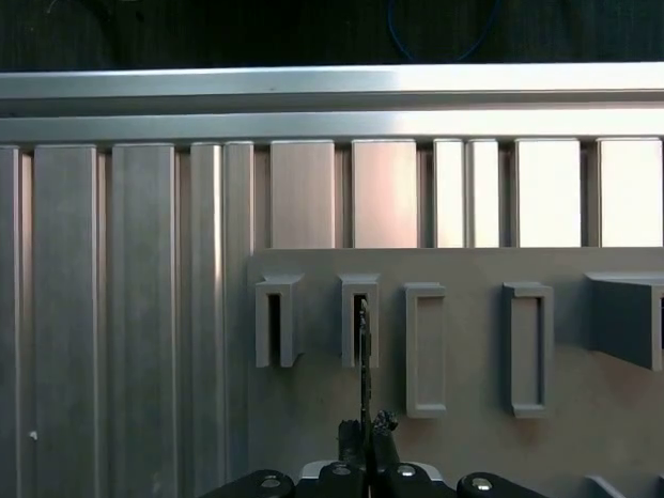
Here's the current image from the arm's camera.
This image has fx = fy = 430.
<question>what depth is the point at 562,247 at</question>
<answer>Approximately 199 mm.</answer>
<question>Which is the closer of the two, the point at 287,32 or the point at 431,388?</question>
<answer>The point at 431,388.</answer>
<question>How far away from the viewer does the point at 145,253 sit?</question>
<answer>Approximately 208 mm.</answer>
<question>distance from camera to the point at 434,242?</question>
<answer>Approximately 205 mm.</answer>
<question>Give the depth of the point at 62,82 relative to the camera.</question>
<answer>Approximately 210 mm.</answer>
